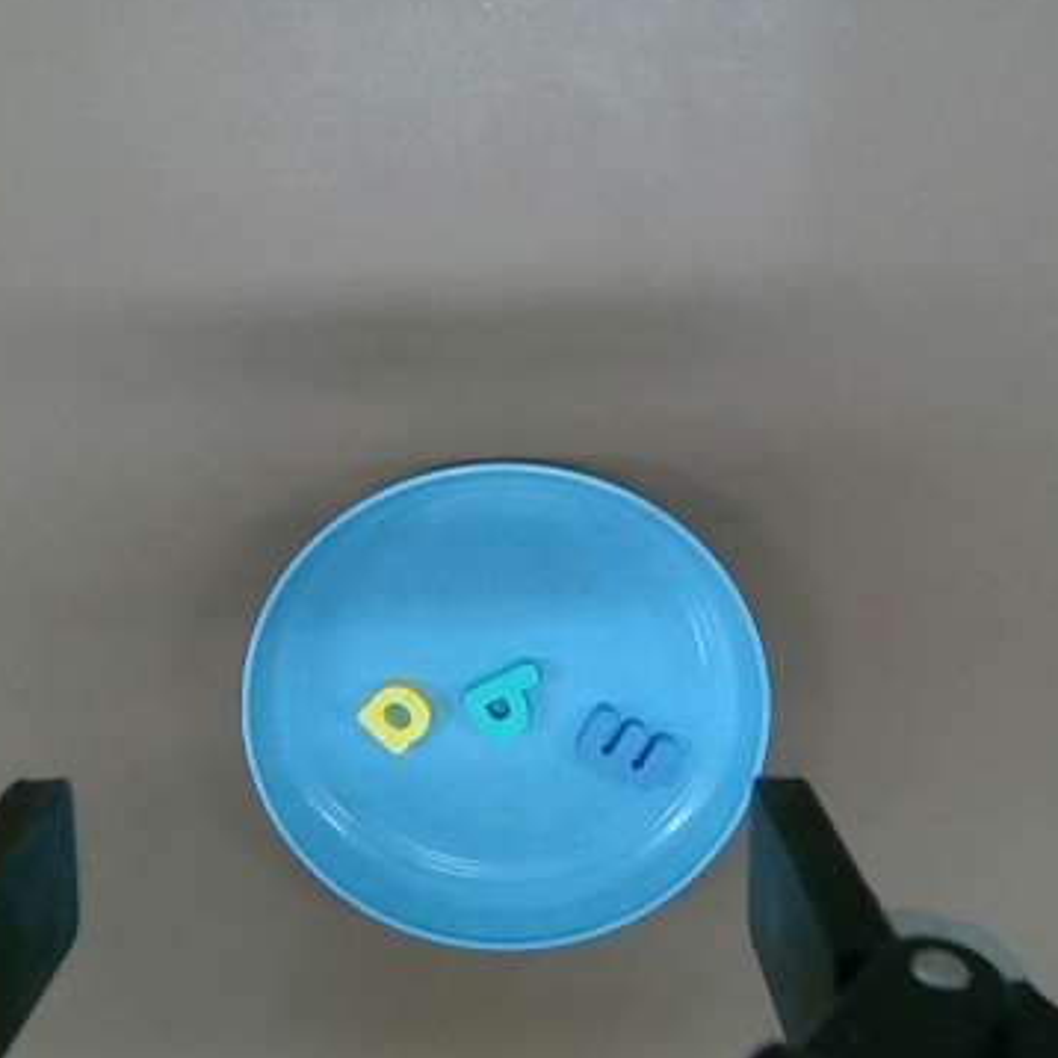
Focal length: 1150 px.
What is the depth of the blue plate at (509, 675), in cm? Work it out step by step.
True size ≈ 19.9 cm
Edge pixels: (243, 706), (766, 706)
Size in the image = 766 - 243 = 523 px
Depth = focal length * true size / size in the image = 1150 * 19.9 / 523 = 43.8 cm
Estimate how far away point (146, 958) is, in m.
0.481
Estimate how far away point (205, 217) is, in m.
0.426
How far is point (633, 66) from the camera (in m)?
0.414
